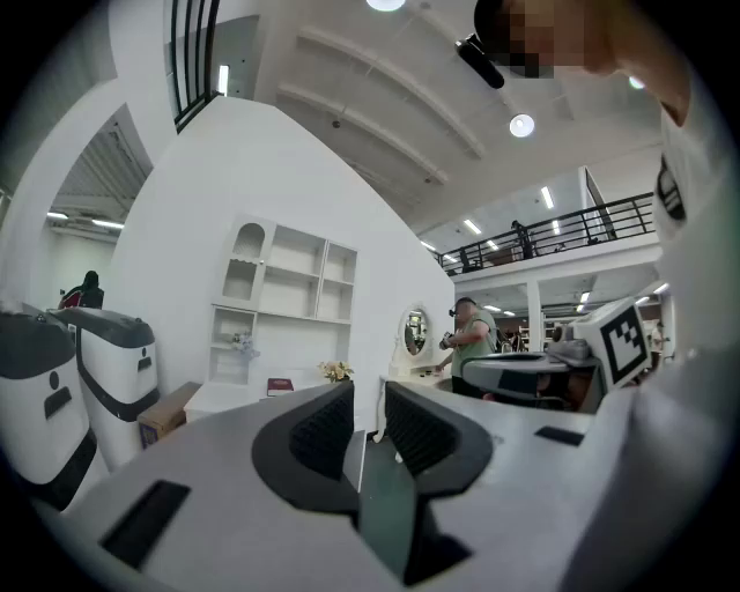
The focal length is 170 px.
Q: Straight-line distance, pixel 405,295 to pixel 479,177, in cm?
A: About 517.9 centimeters
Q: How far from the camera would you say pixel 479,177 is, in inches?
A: About 167.7 inches
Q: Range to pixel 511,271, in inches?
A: About 134.6 inches
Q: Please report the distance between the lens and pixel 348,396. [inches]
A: About 4.0 inches
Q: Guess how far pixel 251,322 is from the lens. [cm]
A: About 118.5 centimeters
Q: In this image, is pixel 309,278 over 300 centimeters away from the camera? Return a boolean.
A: False
